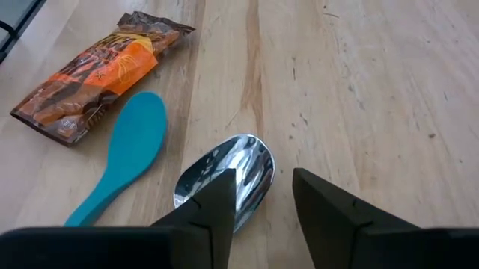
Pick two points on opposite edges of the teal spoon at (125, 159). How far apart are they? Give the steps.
True size ≈ 7.7 cm
Edges: (95, 221), (157, 95)
Size in pixels = sqrt((157 - 95)^2 + (221 - 95)^2) = 140 px
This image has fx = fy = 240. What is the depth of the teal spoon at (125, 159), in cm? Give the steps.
Distance from the camera = focal length * true size / size in pixels = 240 * 7.7 / 140 = 13.2 cm
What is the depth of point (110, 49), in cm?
16.8
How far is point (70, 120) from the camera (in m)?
0.14
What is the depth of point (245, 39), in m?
0.19
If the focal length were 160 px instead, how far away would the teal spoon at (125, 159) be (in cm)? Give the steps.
Distance from the camera = focal length * true size / size in pixels = 160 * 7.7 / 140 = 8.8 cm
